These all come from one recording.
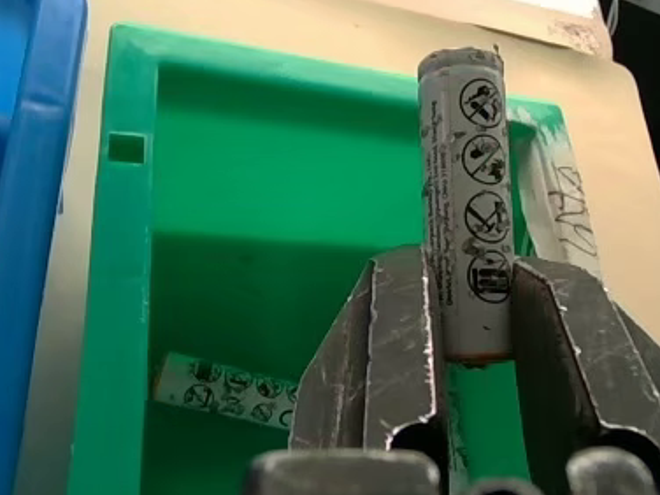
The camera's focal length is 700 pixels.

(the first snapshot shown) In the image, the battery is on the right.
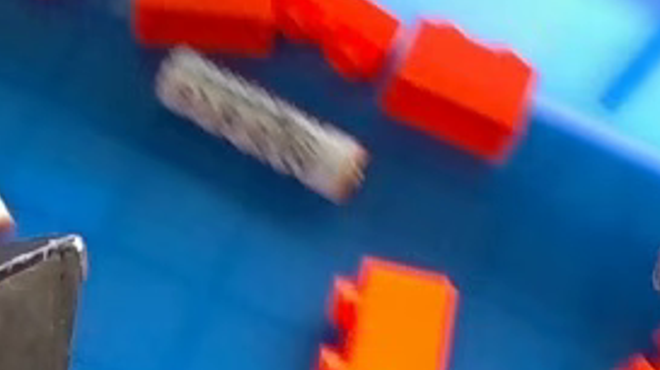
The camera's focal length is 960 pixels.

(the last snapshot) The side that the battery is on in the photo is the left.
